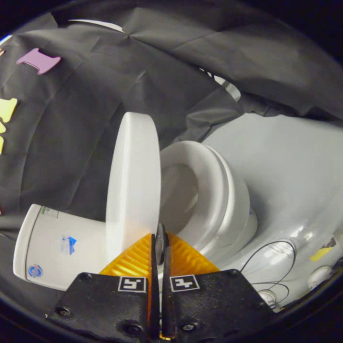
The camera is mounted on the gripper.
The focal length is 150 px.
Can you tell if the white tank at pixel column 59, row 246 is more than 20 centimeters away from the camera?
Yep
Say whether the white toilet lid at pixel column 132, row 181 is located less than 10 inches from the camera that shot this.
Yep
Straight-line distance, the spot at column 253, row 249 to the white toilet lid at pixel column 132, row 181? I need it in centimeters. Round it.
53 centimeters
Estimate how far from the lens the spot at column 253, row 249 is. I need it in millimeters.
413 millimeters
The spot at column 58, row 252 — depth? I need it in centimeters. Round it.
29 centimeters
